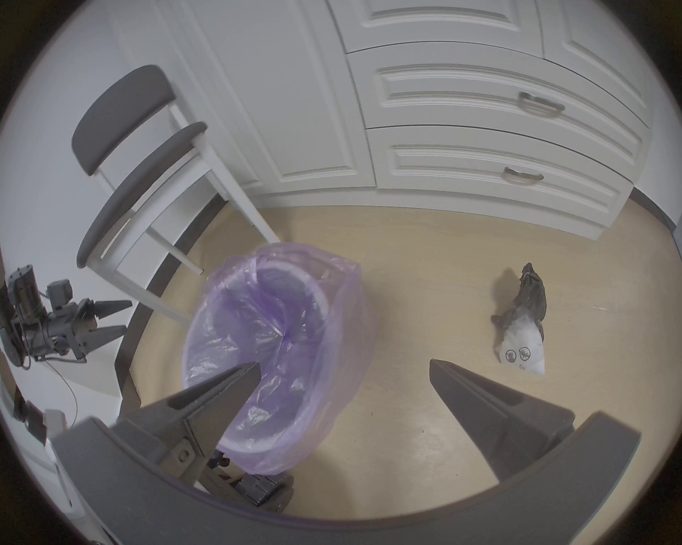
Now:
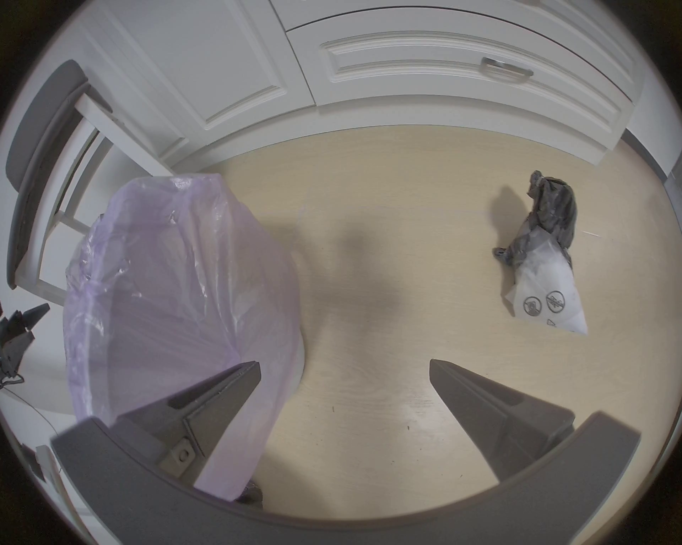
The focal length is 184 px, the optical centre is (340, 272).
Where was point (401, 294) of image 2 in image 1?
[427, 340]
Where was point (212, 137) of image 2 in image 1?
[285, 188]
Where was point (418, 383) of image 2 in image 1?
[432, 400]
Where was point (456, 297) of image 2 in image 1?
[462, 346]
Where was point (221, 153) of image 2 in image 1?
[289, 201]
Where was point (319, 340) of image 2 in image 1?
[368, 365]
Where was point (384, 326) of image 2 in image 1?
[413, 360]
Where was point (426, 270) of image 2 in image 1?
[444, 326]
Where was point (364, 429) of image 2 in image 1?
[392, 430]
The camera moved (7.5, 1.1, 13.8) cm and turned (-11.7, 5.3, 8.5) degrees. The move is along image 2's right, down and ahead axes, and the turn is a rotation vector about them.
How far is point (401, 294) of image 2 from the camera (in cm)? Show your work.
Same point in image 1: (427, 340)
Lens distortion: too large to triangulate
Depth by eye ≈ 24.3 cm
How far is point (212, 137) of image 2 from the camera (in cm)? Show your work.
Same point in image 1: (285, 188)
Lens distortion: too large to triangulate
Depth by eye ≈ 41.5 cm
